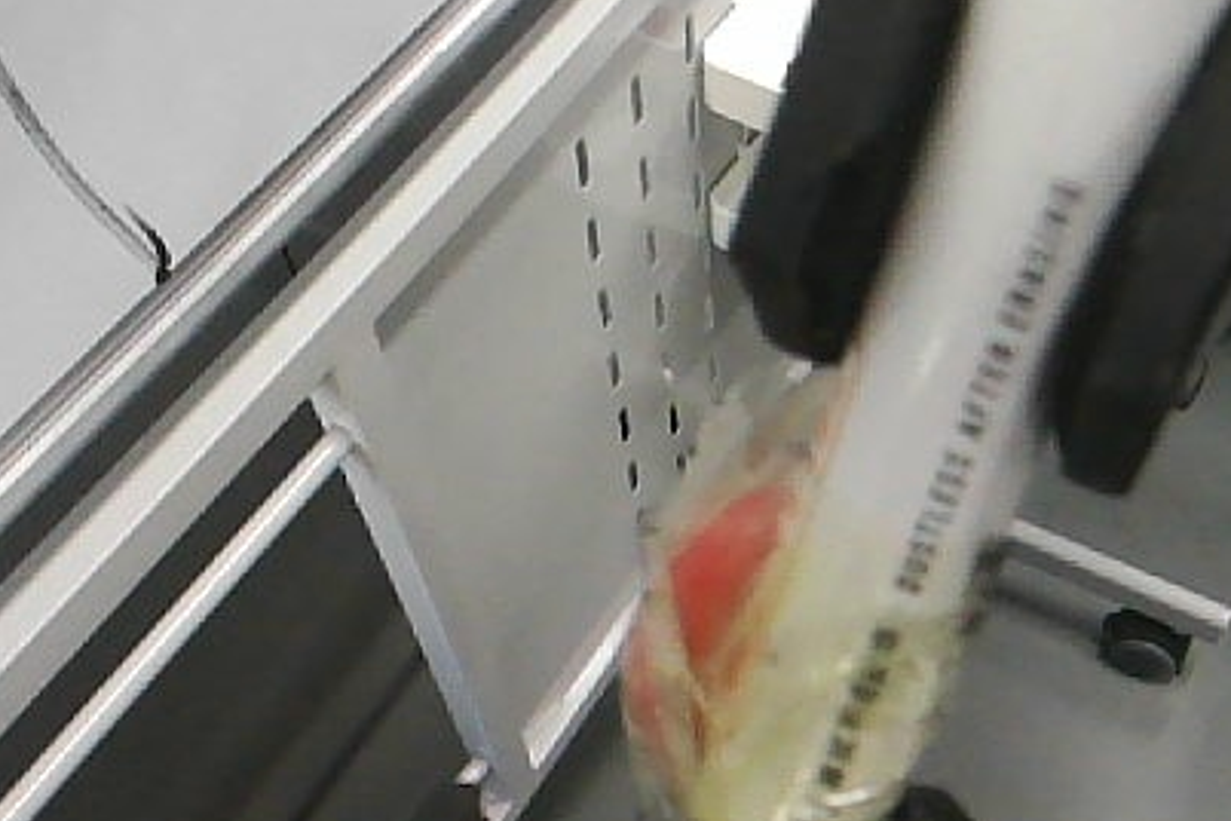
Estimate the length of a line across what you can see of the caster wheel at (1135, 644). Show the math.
Physical size ~ 6.5 cm
Edge pixels: (1103, 628), (1179, 666)
Size in the image = sqrt((1179 - 1103)**2 + (666 - 628)**2) = 85 px
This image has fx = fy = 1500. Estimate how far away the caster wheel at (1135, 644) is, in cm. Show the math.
Depth = focal length * physical size / size in the image = 1500 * 6.5 / 85 = 114.7 cm
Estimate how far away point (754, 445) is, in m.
0.113
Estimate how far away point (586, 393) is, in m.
0.673
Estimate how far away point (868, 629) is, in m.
0.099
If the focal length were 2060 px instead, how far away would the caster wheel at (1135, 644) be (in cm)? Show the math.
Depth = focal length * physical size / size in the image = 2060 * 6.5 / 85 = 157.5 cm
